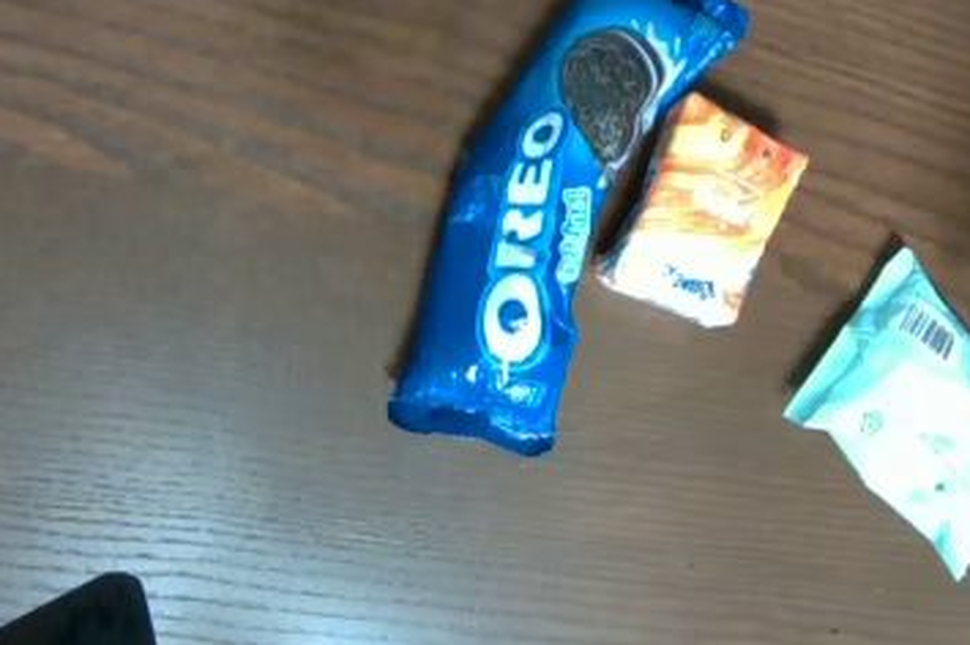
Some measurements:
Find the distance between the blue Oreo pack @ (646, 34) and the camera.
30.5 centimetres
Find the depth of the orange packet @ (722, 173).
31.5 centimetres
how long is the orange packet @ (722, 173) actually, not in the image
7.1 centimetres
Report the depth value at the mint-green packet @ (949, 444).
38.8 centimetres
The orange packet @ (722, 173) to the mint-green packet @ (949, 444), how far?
17.1 centimetres
